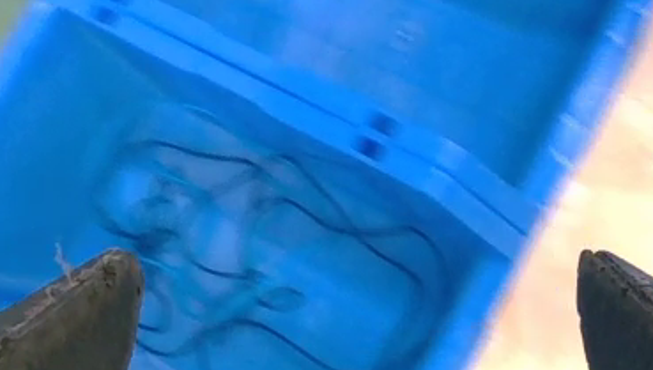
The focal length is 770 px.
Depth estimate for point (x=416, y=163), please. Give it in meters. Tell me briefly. Looks like 0.285 meters.
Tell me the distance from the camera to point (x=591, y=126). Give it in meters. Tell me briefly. Roughly 0.332 meters from the viewpoint.
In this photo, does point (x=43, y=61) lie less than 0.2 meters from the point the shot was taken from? No.
